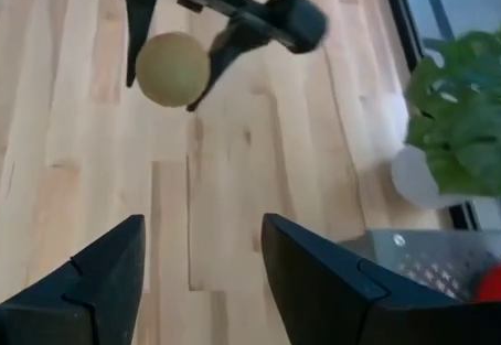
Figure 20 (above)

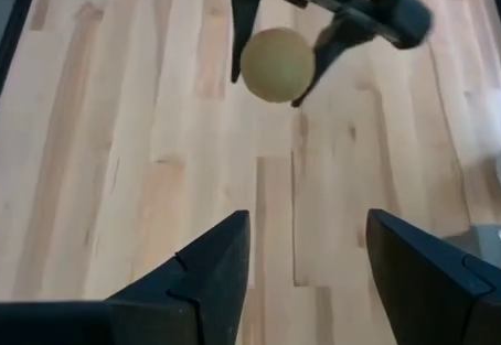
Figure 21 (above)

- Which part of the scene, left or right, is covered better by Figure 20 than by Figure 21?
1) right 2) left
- 1
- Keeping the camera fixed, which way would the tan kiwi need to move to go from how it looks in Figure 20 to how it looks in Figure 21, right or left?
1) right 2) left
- 1
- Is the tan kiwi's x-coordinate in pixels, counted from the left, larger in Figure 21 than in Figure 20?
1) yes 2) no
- 1
